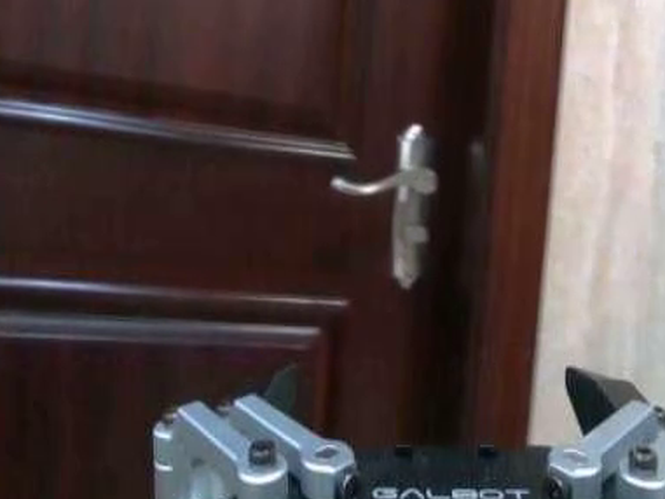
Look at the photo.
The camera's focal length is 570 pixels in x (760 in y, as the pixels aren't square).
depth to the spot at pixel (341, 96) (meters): 0.679
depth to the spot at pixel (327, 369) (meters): 0.714
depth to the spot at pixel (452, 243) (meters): 0.693
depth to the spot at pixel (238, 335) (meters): 0.693
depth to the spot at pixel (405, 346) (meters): 0.724
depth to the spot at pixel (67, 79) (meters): 0.633
